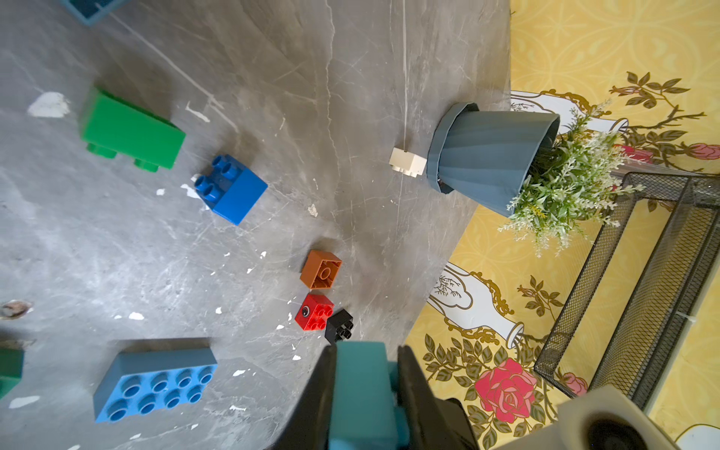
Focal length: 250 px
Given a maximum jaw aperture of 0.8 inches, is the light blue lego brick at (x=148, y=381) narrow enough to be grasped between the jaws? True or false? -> False.
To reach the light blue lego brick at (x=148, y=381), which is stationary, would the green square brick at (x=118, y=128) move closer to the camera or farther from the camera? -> Farther.
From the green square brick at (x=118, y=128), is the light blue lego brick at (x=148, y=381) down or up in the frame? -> Down.
